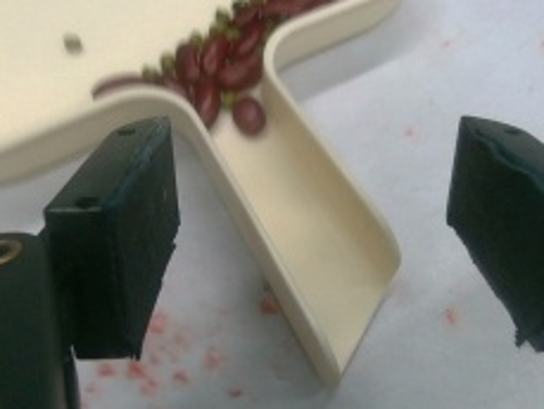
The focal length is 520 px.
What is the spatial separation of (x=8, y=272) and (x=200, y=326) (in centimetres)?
6.1

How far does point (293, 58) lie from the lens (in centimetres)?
15.3

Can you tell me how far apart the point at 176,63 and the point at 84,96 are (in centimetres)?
2.9

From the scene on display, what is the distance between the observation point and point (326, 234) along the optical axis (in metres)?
0.135

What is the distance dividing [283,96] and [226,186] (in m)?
0.030

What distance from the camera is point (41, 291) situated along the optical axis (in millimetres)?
67

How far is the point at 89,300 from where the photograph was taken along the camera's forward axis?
0.078m

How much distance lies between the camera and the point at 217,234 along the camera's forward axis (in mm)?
135

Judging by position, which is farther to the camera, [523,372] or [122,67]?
[122,67]

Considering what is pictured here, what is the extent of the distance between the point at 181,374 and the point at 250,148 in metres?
0.062

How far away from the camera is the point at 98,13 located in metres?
0.164

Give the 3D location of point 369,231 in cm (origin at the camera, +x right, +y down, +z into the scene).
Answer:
(2.6, 0.7, 13.6)

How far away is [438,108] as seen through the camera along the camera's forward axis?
0.153m

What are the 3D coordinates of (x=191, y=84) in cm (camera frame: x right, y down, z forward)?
(-2.3, -3.5, 14.9)

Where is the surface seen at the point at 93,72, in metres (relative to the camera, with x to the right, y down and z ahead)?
(-0.053, -0.040, 0.154)

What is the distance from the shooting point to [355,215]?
0.138 meters

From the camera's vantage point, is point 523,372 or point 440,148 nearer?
point 523,372

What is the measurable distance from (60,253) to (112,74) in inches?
3.61

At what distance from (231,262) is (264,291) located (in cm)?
1.1

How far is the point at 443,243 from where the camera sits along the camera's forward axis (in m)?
0.135

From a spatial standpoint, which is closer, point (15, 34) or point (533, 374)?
point (533, 374)
